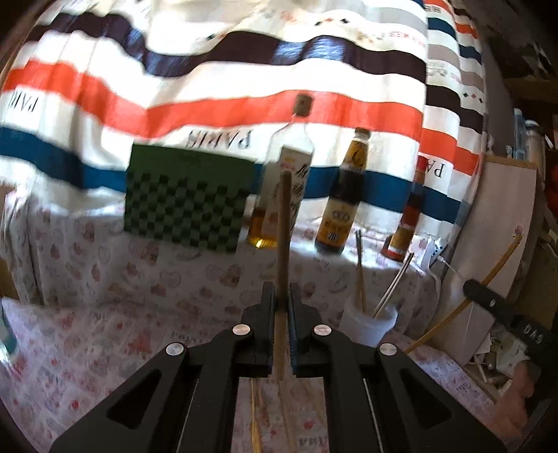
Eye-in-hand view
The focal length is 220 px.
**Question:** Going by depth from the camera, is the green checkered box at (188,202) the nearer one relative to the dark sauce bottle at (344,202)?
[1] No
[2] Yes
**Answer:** 2

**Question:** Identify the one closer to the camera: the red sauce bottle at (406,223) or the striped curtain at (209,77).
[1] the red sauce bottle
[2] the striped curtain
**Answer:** 2

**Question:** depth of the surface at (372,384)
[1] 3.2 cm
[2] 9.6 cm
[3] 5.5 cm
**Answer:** 3

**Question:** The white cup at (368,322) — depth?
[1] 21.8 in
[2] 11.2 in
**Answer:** 2

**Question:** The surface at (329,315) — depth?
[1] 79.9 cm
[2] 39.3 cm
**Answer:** 2

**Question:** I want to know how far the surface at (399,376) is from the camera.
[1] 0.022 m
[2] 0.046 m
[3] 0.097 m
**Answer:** 2

